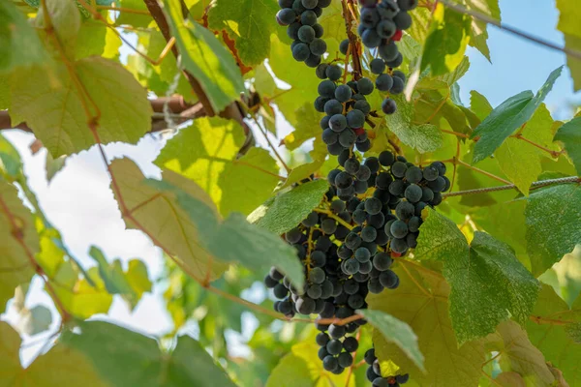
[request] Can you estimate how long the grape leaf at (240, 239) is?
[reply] About 0.120 m.
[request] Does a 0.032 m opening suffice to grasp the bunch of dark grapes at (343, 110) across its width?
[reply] No.
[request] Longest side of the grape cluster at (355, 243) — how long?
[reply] About 0.196 m.
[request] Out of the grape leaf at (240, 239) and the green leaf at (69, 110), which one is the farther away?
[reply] The green leaf.
